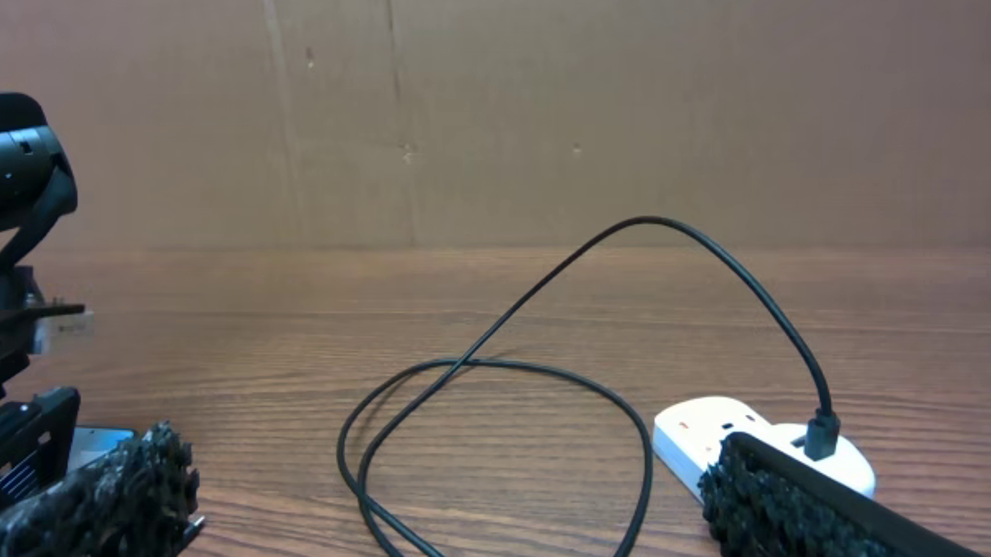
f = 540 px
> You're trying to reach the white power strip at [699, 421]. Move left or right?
right
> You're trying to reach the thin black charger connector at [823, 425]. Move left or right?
right
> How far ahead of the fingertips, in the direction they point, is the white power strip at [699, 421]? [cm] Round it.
18 centimetres
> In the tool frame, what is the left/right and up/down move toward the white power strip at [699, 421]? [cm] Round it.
14 centimetres right and 14 centimetres down
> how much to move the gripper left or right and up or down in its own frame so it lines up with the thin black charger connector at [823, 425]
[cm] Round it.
16 centimetres right and 9 centimetres down
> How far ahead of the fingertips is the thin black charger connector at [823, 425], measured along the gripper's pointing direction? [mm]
112 millimetres
